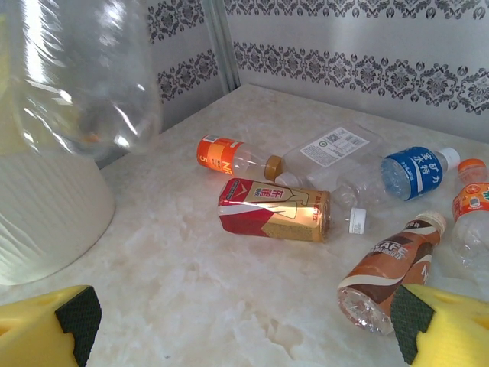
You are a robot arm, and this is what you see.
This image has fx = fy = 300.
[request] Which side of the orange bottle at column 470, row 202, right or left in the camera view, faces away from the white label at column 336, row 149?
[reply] Right.
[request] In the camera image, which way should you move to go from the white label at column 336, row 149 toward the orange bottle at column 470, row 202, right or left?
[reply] Right.
